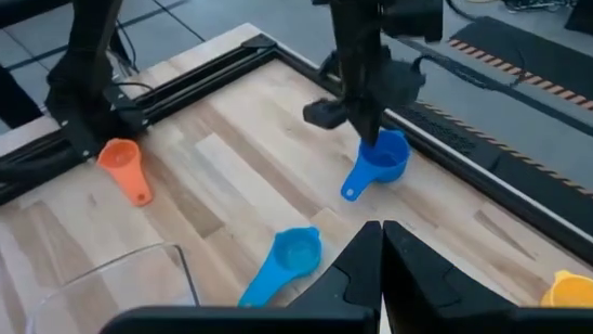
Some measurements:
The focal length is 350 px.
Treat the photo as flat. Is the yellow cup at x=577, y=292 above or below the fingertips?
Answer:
below
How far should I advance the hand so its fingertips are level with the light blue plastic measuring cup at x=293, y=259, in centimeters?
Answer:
31 centimeters
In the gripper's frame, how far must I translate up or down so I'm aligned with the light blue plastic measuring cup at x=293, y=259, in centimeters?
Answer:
down 22 centimeters
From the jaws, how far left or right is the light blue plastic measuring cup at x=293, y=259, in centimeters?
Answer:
left 9 centimeters
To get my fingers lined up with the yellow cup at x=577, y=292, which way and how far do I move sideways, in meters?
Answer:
right 0.26 meters
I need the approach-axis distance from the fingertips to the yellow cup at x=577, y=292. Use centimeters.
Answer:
25 centimeters
